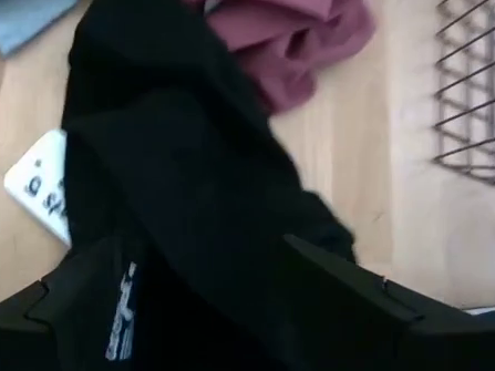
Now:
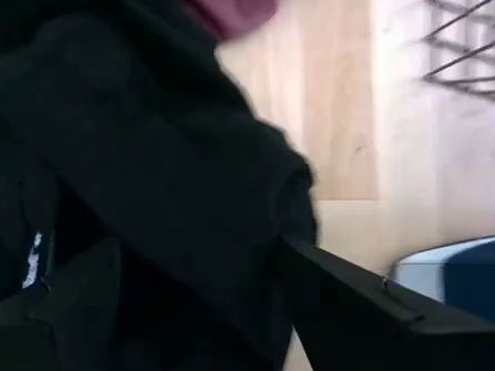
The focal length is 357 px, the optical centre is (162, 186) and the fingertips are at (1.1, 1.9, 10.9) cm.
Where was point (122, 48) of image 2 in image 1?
[200, 115]
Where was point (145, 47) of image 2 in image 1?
[217, 115]
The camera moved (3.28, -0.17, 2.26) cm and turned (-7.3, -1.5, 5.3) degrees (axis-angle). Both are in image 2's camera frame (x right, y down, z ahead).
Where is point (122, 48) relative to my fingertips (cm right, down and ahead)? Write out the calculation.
Match in image 1: (200, 115)
Lens distortion: small
Corrected for the turn = (200, 115) rotated by (7.3, 1.5, -5.3) degrees = (202, 62)
Shift in x = 202 − 122 = 80 px
Pixels from centre = 202 − 162 = 40 px
Depth = (focal length × move right − pixels from centre × move ahead) / shift = (357 × 3.28 − 40 × 2.26) / 80 = (1170.96 − 90.4) / 80 = 1080.56 / 80 = 13.5 cm
Right of the camera = (x − centre x) × depth / focal length = (122 − 162) × 13.5 / 357 = -1.5 cm
Down from the camera = (y − centre y) × depth / focal length = (48 − 186) × 13.5 / 357 = -5.2 cm
From the fingertips = (right, down, depth) − fingertips = (-1.5, -5.2, 13.5) − (1.1, 1.9, 10.9) = (-2.6, -7.1, 2.6) cm
If I closed now, would that point be between the fingertips? no
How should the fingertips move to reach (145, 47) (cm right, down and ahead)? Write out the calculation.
Match in image 1: (217, 115)
Lens distortion: small
Corrected for the turn = (217, 115) rotated by (7.3, 1.5, -5.3) degrees = (220, 60)
Shift in x = 220 − 145 = 75 px
Pixels from centre = 220 − 162 = 58 px
Depth = (focal length × move right − pixels from centre × move ahead) / shift = (357 × 3.28 − 58 × 2.26) / 75 = (1170.96 − 131.08) / 75 = 1039.88 / 75 = 13.9 cm
Right of the camera = (x − centre x) × depth / focal length = (145 − 162) × 13.9 / 357 = -0.7 cm
Down from the camera = (y − centre y) × depth / focal length = (47 − 186) × 13.9 / 357 = -5.4 cm
From the fingertips = (right, down, depth) − fingertips = (-0.7, -5.4, 13.9) − (1.1, 1.9, 10.9) = (-1.8, -7.3, 3.0) cm
If I closed now, would that point be between the fingertips? no
